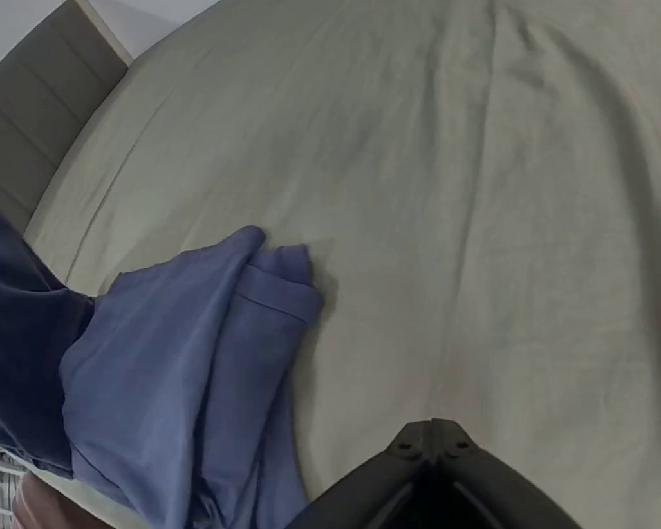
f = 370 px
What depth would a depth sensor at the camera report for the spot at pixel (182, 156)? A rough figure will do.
0.38 m

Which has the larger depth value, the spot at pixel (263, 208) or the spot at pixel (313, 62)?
the spot at pixel (313, 62)

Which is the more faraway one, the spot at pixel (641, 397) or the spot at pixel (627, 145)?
the spot at pixel (627, 145)

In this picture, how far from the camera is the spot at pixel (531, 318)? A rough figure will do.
0.14 m

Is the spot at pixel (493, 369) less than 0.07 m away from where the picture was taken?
no

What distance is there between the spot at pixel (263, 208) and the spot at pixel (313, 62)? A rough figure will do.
0.20 m

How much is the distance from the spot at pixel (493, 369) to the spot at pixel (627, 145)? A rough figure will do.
0.16 m

